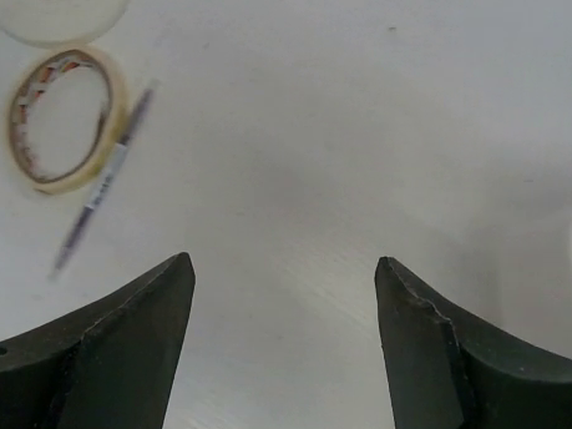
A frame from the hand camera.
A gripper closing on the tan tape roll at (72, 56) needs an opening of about 82 mm.
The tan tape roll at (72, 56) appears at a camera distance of 343 mm.
